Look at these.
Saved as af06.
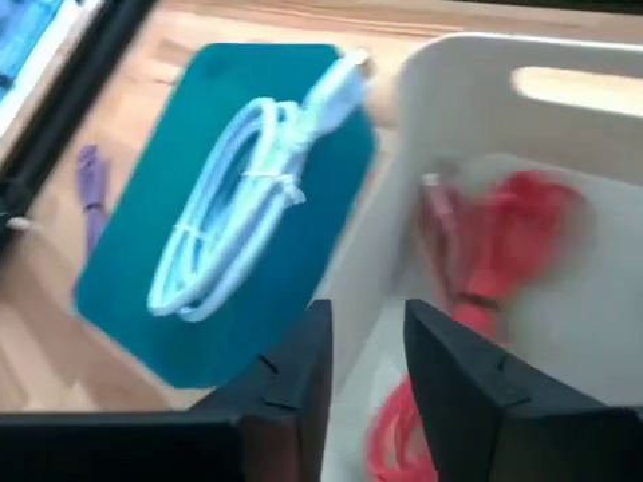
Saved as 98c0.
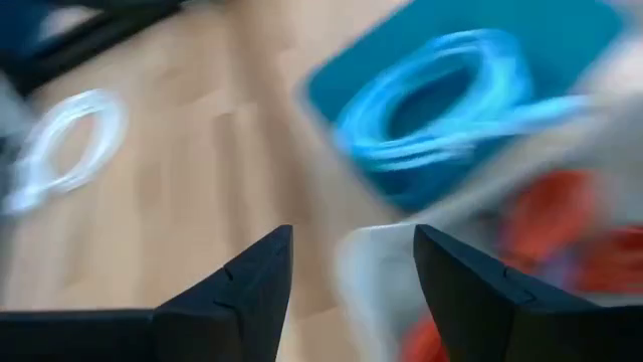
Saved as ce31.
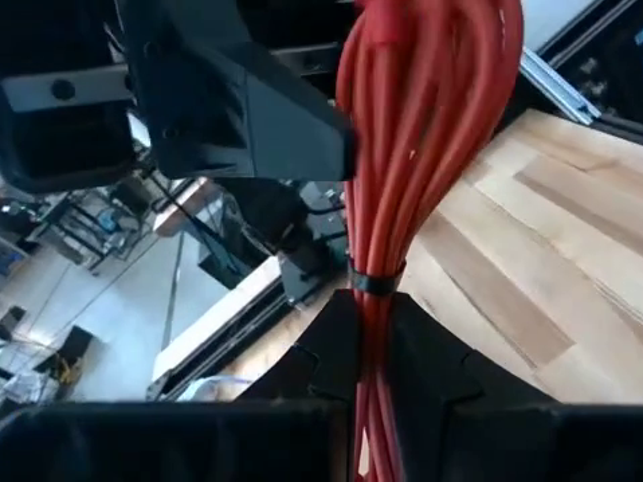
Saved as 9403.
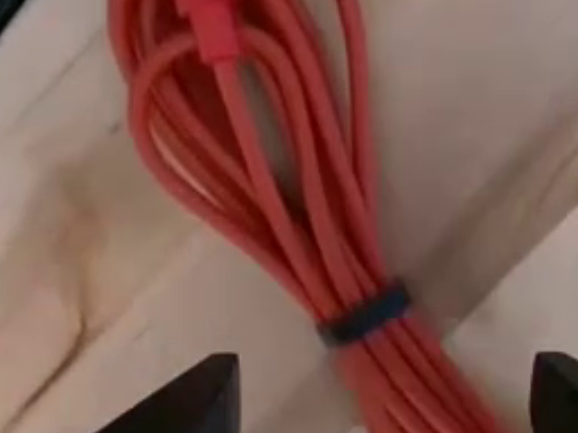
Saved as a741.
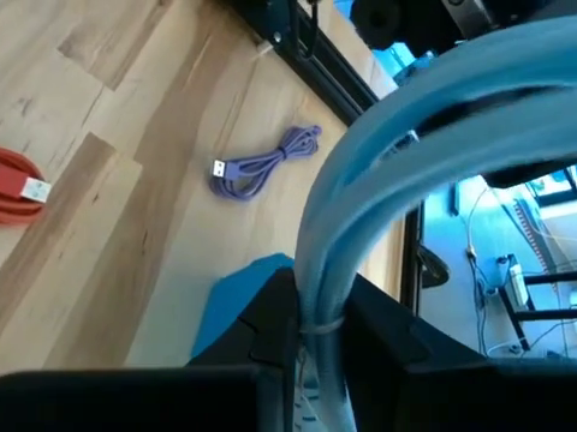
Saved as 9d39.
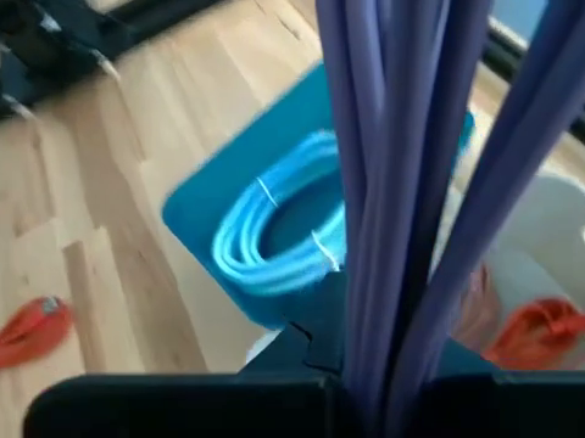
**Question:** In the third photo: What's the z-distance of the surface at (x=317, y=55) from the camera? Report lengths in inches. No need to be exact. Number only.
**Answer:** 6

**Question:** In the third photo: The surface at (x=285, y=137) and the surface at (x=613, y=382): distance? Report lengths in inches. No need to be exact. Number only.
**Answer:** 13

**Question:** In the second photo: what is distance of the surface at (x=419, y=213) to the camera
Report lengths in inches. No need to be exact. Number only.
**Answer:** 8

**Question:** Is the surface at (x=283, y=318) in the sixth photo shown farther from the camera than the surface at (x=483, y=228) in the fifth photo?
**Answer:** no

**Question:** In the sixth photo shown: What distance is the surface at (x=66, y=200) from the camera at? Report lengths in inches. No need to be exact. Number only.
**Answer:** 15

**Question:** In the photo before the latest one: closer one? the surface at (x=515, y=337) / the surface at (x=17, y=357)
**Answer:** surface at (x=17, y=357)

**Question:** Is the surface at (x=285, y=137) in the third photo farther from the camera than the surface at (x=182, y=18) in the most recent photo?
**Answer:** no

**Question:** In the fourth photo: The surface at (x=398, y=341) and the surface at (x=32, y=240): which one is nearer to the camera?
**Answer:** surface at (x=398, y=341)

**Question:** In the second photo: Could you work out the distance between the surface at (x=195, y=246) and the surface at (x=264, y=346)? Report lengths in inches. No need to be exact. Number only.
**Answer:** 10

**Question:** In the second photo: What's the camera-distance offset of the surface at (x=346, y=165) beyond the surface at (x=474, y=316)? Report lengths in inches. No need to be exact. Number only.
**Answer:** 8

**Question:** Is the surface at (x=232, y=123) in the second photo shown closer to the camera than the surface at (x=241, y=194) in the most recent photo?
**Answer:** no

